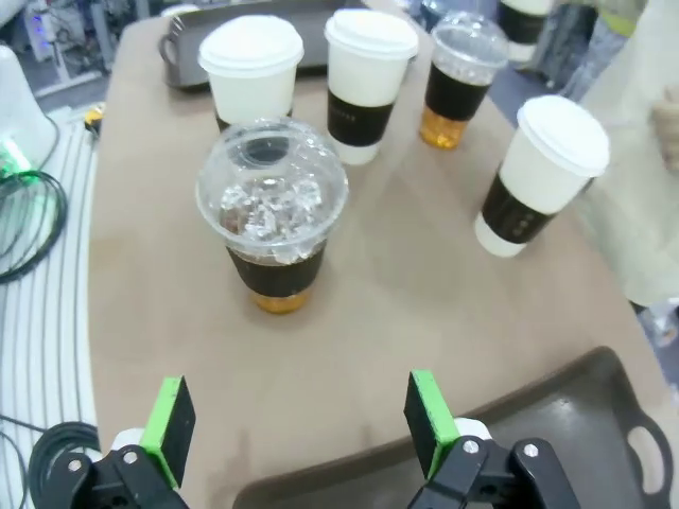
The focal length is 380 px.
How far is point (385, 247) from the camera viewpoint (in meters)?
0.39

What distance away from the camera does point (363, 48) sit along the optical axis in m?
0.30

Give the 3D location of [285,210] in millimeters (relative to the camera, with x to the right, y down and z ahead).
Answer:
(-29, -29, 204)

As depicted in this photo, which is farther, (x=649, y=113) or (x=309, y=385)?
(x=649, y=113)

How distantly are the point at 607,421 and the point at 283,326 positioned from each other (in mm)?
343

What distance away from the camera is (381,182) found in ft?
1.42

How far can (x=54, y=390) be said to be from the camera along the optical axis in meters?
0.39

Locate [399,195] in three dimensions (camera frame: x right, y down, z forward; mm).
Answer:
(67, -77, 424)

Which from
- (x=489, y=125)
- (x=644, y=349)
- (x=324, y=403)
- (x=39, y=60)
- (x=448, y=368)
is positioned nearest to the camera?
(x=324, y=403)

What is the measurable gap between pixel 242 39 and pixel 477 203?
0.31m

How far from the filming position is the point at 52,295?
0.46 m

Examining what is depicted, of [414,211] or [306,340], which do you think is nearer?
[306,340]

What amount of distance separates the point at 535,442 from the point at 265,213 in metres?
0.17

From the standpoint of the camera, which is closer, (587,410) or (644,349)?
(587,410)

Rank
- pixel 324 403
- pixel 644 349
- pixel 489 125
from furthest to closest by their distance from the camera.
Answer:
pixel 489 125 > pixel 644 349 > pixel 324 403

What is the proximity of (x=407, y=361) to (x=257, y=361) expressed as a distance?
0.428 ft

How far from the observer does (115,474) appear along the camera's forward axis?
0.07 m

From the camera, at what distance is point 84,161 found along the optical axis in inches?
23.23

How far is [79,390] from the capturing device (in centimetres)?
40.1

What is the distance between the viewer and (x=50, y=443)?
0.35 meters

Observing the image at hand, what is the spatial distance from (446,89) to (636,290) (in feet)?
1.37

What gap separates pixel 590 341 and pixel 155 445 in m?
0.42

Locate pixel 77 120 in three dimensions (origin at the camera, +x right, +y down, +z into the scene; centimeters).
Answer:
(-56.0, -30.7, 64.4)
